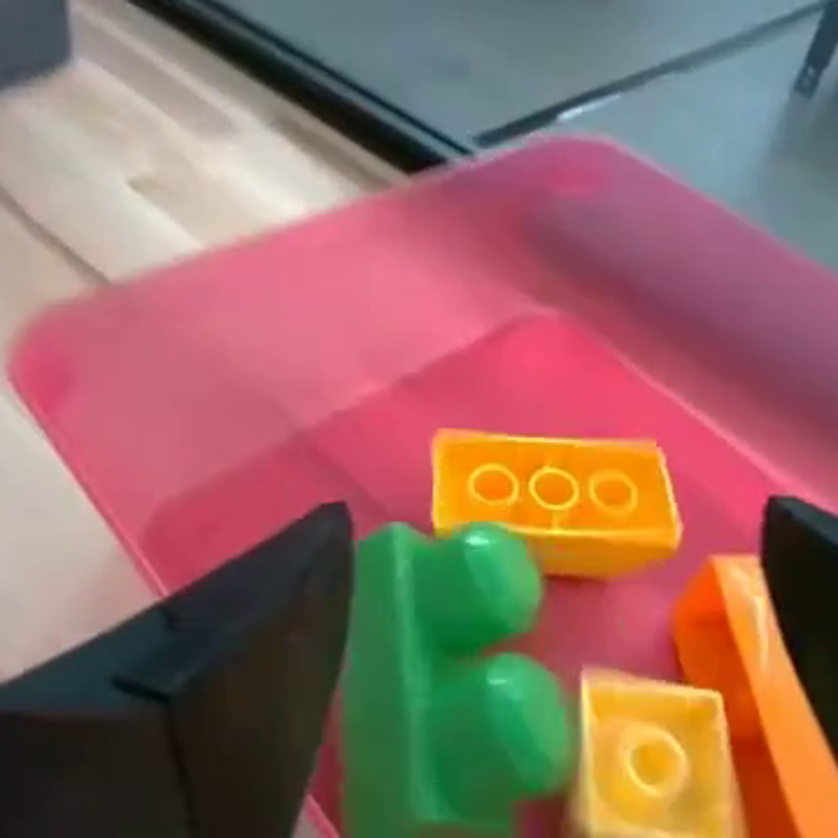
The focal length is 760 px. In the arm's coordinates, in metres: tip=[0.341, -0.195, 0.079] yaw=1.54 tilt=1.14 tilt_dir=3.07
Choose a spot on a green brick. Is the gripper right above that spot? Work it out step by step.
Green brick: at (455, 683)
Where the gripper would land: (534, 687)
Offset right in the image ~ -0.015 m
Offset up in the image ~ 0.003 m
Image right, in the arm's axes = (cos(yaw), sin(yaw)) = (cos(1.54), sin(1.54)) = (0.031, 1.000)
Image up, in the arm's axes = (-sin(yaw), cos(yaw)) = (-1.000, 0.031)
Move = offset right * image right + offset up * image up = -0.015 * (0.031, 1.000) + 0.003 * (-1.000, 0.031) = (-0.003, -0.015) m
Goal = tip + move = (0.341, -0.195) + (-0.003, -0.015) = (0.338, -0.210) m
Distance to move = sqrt((-0.003)**2 + (-0.015)**2) = 0.015 m
Lined up (within 0.02 m)? 0.015 < 0.02, so yes
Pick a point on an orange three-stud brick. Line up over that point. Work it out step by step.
Orange three-stud brick: at (552, 499)
Where the gripper would land: (534, 687)
Offset right in the image ~ 0.009 m
Offset up in the image ~ 0.062 m
Image right, in the arm's axes = (cos(yaw), sin(yaw)) = (cos(1.54), sin(1.54)) = (0.031, 1.000)
Image up, in the arm's axes = (-sin(yaw), cos(yaw)) = (-1.000, 0.031)
Move = offset right * image right + offset up * image up = 0.009 * (0.031, 1.000) + 0.062 * (-1.000, 0.031) = (-0.062, 0.011) m
Goal = tip + move = (0.341, -0.195) + (-0.062, 0.011) = (0.279, -0.184) m
Distance to move = sqrt((-0.062)**2 + 0.011**2) = 0.063 m
Lined up before moving (within 0.02 m)? 0.063 >= 0.02, so no
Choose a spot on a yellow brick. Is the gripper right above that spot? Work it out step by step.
Yellow brick: at (648, 762)
Where the gripper would land: (534, 687)
Offset right in the image ~ 0.026 m
Offset up in the image ~ -0.006 m
Image right, in the arm's axes = (cos(yaw), sin(yaw)) = (cos(1.54), sin(1.54)) = (0.031, 1.000)
Image up, in the arm's axes = (-sin(yaw), cos(yaw)) = (-1.000, 0.031)
Move = offset right * image right + offset up * image up = 0.026 * (0.031, 1.000) + (-0.006) * (-1.000, 0.031) = (0.007, 0.026) m
Goal = tip + move = (0.341, -0.195) + (0.007, 0.026) = (0.348, -0.169) m
Distance to move = sqrt(0.007**2 + 0.026**2) = 0.027 m
Lined up (within 0.02 m)? 0.027 >= 0.02, so no
